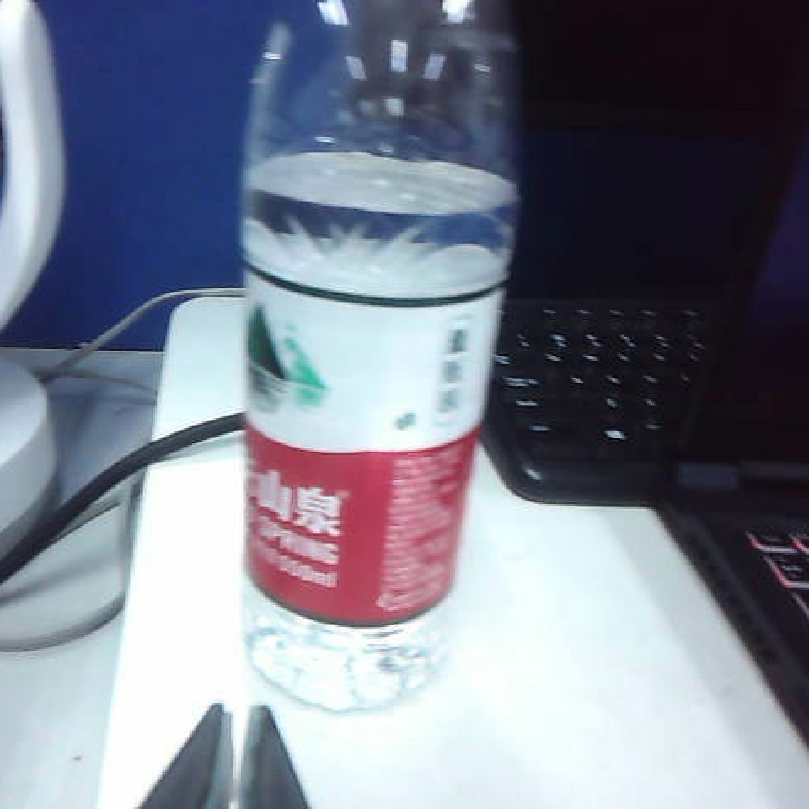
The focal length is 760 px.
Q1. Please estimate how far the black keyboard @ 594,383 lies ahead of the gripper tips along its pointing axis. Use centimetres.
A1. Approximately 26.4 cm.

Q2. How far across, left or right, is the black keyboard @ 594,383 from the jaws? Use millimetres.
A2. 141 mm to the right.

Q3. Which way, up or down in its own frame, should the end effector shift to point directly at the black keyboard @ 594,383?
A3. Down.

